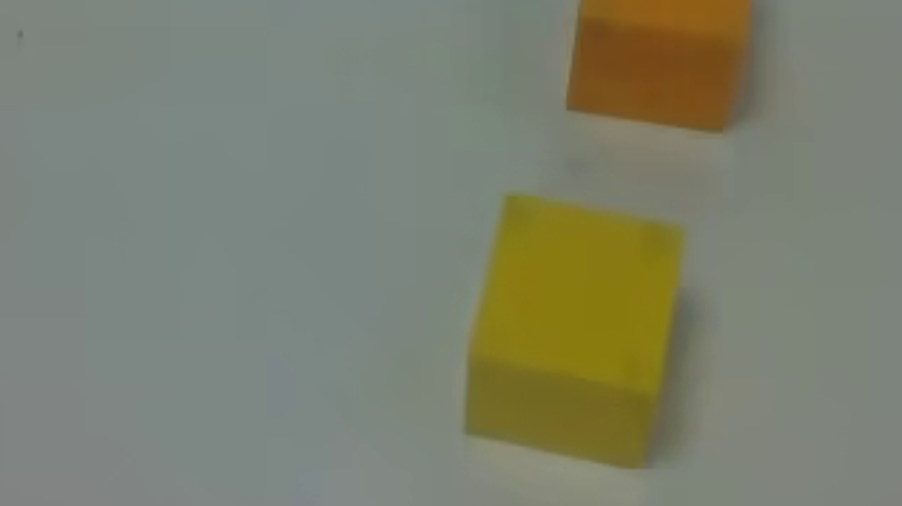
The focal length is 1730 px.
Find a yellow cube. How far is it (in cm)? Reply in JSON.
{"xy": [579, 302], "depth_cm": 36.6}
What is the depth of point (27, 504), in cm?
37.4
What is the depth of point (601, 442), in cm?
37.4
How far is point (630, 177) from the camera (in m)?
0.432
